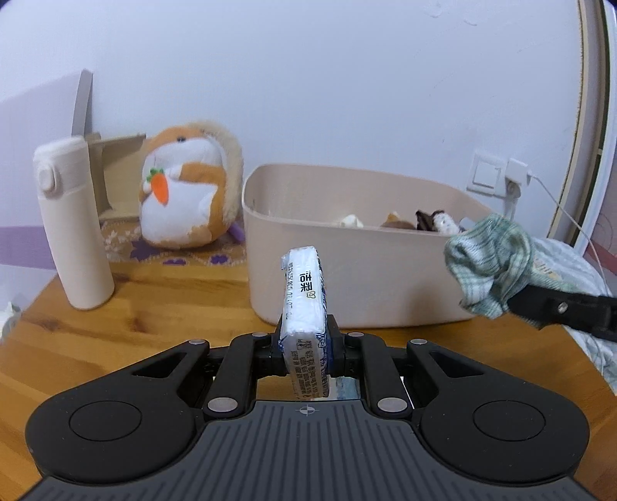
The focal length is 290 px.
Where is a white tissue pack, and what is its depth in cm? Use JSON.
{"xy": [303, 341], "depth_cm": 9.2}
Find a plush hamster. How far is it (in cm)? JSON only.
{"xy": [191, 173], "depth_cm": 32.6}
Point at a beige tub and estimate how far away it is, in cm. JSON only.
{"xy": [384, 277], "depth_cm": 23.6}
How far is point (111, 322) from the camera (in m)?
0.244
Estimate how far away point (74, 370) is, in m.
0.180
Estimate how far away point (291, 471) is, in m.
0.041
